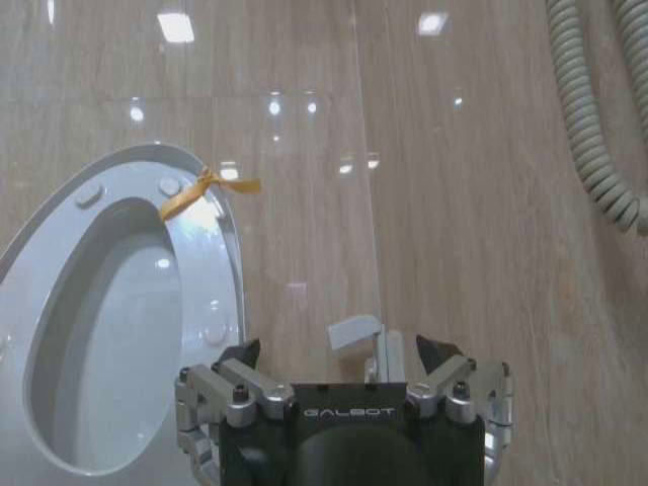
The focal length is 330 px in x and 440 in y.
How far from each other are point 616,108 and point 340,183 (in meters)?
0.681

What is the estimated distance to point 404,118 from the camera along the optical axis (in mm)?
591

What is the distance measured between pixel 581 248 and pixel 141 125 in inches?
37.33

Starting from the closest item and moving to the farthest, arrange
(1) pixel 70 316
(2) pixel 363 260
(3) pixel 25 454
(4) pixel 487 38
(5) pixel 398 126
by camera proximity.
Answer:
(4) pixel 487 38 < (3) pixel 25 454 < (1) pixel 70 316 < (5) pixel 398 126 < (2) pixel 363 260

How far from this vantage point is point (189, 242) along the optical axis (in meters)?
0.498

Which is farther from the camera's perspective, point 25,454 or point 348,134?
point 348,134

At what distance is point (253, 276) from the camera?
0.817m

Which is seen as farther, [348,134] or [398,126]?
[348,134]

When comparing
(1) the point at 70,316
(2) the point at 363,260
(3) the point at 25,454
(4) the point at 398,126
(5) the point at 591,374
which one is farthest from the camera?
(2) the point at 363,260

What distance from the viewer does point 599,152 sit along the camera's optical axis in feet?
0.645

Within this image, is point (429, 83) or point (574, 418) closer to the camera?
point (574, 418)

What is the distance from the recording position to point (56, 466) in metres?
0.390

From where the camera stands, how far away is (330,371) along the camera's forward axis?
2.622 ft

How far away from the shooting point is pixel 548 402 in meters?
0.260

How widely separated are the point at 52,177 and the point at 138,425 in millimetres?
622

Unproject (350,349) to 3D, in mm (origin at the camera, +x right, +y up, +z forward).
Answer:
(59, -188, 813)

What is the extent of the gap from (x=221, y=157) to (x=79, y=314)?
1.477 ft

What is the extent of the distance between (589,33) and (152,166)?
0.592 m

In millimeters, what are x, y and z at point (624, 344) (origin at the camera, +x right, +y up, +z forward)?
(182, -44, 198)

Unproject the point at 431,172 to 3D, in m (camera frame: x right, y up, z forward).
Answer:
(0.155, 0.084, 0.483)

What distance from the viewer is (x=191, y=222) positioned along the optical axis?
1.691 ft

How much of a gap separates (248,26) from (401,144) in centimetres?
58.1

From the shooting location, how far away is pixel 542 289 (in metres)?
0.265
